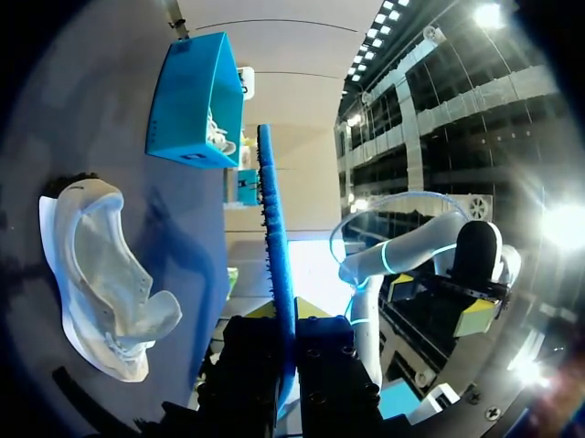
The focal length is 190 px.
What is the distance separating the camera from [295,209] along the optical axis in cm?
244.6

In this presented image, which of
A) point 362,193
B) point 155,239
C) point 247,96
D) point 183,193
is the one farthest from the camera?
point 362,193

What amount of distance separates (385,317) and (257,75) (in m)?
6.082

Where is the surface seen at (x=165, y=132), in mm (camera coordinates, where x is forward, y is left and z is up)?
(285, 240, 175)

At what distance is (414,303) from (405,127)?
4.283 meters

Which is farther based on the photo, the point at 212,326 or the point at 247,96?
the point at 247,96

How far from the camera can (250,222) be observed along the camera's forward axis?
2356 mm

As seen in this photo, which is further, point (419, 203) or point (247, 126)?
point (419, 203)

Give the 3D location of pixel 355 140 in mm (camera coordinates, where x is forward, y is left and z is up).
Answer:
(5921, -2201, 2857)

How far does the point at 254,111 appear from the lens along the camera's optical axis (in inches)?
89.66

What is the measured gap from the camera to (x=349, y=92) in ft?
16.215

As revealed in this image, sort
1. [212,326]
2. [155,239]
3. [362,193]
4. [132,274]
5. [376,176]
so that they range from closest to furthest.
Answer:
1. [132,274]
2. [155,239]
3. [212,326]
4. [376,176]
5. [362,193]

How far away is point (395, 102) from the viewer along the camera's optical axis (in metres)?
3.778

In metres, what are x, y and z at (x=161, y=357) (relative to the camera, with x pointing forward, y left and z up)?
(0.278, 0.288, -0.298)

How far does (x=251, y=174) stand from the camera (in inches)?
65.11

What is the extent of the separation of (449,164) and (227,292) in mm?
4234

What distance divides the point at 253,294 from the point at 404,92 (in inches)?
209.74

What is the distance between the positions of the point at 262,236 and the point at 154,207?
6.714ft

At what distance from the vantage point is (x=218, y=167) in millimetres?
619

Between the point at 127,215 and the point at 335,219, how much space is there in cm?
239.0

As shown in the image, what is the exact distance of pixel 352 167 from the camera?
624.3cm

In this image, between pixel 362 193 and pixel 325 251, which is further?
pixel 362 193

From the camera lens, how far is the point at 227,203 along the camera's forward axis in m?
1.679
